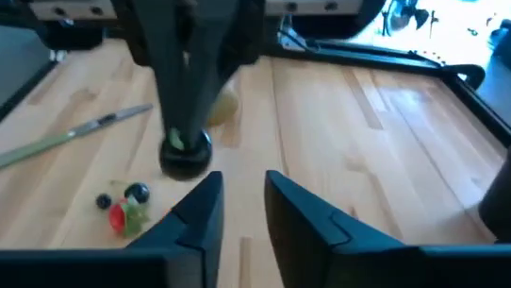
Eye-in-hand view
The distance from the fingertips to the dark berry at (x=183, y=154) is 1.2 inches.
